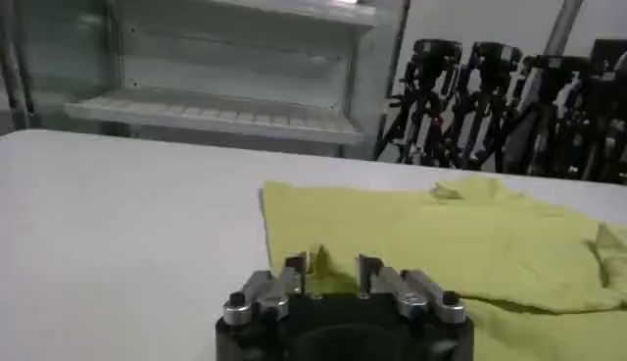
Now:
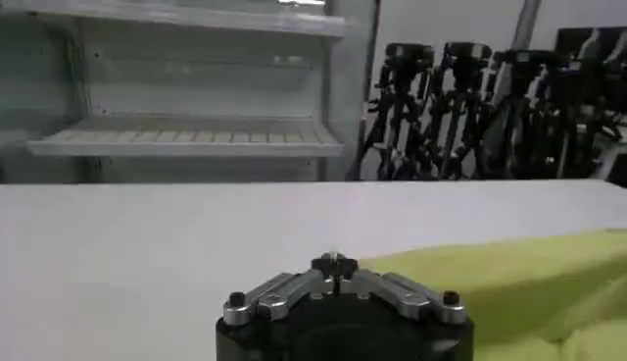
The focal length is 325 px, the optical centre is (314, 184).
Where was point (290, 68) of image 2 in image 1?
[318, 56]
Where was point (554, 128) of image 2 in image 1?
[582, 138]
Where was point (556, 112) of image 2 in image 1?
[586, 122]
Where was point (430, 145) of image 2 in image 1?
[450, 145]
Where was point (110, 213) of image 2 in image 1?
[137, 162]
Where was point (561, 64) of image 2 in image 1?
[595, 71]
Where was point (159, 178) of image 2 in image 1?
hidden
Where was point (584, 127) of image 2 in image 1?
[613, 141]
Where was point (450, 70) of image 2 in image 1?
[476, 71]
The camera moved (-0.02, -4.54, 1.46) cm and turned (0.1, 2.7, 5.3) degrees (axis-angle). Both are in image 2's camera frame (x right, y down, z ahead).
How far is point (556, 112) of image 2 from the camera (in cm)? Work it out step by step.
Match in image 1: (586, 122)
Lens distortion: small
With the camera's turn undone = (586, 122) rotated by (-0.1, -2.7, -5.3) degrees = (554, 102)
Parallax in y = 102 − 112 = -10 px
Pixels from centre = 102 − 184 = -82 px
Depth = (focal length × move down − pixels from centre × move ahead) ÷ parallax = (325 × (-4.54) − (-82) × 1.46) ÷ (-10) = (-1475.5 − (-119.72)) ÷ (-10) = -1355.78 ÷ (-10) = 135.6 cm
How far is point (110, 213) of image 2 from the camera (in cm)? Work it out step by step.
Match in image 1: (137, 162)
Lens distortion: small
With the camera's turn undone = (137, 162) rotated by (-0.1, -2.7, -5.3) degrees = (115, 180)
Parallax in y = 180 − 213 = -33 px
Pixels from centre = 180 − 184 = -4 px
Depth = (focal length × move down − pixels from centre × move ahead) ÷ parallax = (325 × (-4.54) − (-4) × 1.46) ÷ (-33) = (-1475.5 − (-5.84)) ÷ (-33) = -1469.66 ÷ (-33) = 44.5 cm
